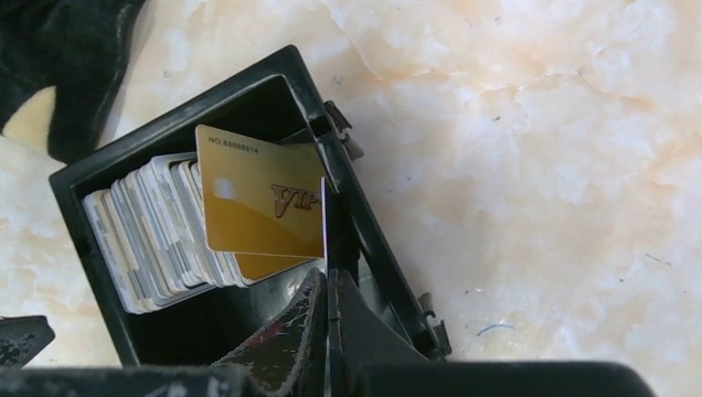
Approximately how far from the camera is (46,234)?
285 mm

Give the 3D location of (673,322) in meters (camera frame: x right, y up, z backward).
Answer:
(0.158, -0.061, -0.232)

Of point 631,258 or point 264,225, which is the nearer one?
point 264,225

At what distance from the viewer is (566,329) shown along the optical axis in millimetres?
239

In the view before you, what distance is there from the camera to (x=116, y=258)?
19.4 centimetres

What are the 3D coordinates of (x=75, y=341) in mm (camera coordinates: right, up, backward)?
(-165, -86, -279)

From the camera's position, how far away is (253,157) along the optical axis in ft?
0.69

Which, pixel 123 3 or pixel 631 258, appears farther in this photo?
pixel 123 3

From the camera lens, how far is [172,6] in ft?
0.91

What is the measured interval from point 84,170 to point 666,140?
270mm

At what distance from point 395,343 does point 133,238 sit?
145 mm

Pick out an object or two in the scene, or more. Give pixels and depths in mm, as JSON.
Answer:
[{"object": "credit cards", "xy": [151, 235], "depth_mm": 192}, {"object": "black box", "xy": [252, 104], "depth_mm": 195}]

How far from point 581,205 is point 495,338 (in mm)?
80

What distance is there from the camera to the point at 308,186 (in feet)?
0.75

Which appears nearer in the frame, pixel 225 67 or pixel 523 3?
pixel 523 3

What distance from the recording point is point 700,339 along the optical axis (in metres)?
0.23

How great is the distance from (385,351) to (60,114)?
267 millimetres

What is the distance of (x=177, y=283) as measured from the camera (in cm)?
19.0
